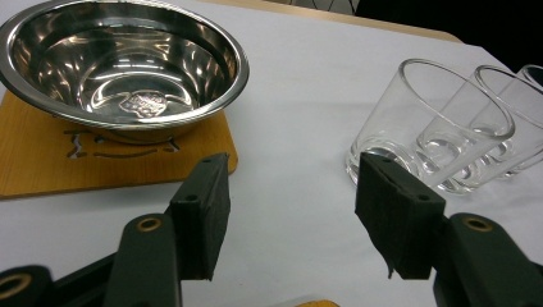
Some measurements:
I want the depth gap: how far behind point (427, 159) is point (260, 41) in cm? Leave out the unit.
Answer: 15.2
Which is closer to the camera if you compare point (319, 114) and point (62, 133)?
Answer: point (62, 133)
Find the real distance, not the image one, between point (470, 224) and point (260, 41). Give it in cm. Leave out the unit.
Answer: 29.8
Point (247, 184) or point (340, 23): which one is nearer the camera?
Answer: point (247, 184)
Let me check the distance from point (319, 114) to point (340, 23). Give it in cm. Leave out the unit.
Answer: 23.1
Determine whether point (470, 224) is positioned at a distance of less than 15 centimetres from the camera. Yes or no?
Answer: Yes.
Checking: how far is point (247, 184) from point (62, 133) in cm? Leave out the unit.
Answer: 12.0
